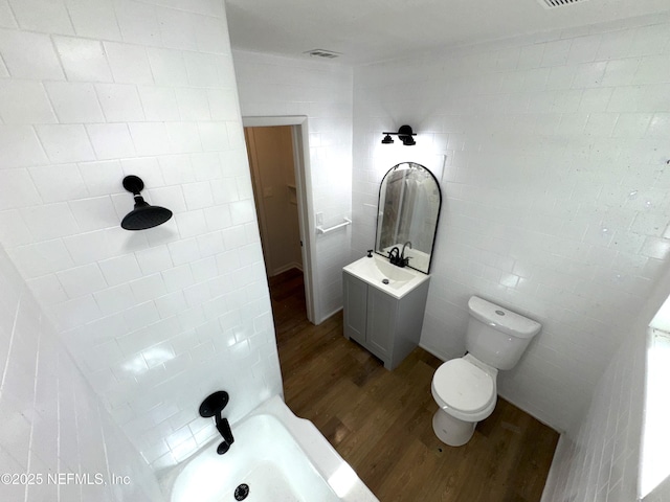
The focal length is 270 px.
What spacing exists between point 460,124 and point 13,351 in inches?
84.9

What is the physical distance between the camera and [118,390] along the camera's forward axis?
1.23 meters

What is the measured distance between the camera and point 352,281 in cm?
234

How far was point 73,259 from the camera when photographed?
100 centimetres

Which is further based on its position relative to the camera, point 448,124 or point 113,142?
point 448,124

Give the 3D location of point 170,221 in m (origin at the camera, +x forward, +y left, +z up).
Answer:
(1.16, 0.70, 0.13)

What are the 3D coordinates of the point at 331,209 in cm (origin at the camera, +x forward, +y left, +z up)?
(249, 3, 38)

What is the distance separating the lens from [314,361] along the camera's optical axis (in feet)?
8.07

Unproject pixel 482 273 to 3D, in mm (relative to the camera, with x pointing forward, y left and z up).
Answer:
(1933, -1038, -159)

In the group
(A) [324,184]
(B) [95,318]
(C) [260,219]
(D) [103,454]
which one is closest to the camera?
(D) [103,454]

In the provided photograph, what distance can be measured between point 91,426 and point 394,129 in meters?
2.30

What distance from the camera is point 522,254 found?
5.62ft

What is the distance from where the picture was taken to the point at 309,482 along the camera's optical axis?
5.07ft

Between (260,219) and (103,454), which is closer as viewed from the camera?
(103,454)

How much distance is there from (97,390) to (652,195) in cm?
261

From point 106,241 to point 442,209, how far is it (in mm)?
1926

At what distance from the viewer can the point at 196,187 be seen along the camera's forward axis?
118 centimetres

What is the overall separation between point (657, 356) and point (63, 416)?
1980 millimetres

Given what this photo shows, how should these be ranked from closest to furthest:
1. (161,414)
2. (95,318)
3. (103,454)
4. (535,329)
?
1. (103,454)
2. (95,318)
3. (161,414)
4. (535,329)

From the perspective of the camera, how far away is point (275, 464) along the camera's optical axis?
5.72 feet

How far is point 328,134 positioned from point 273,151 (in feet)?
3.84

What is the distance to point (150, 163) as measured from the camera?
1051 mm

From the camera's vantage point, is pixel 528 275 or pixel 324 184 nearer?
pixel 528 275
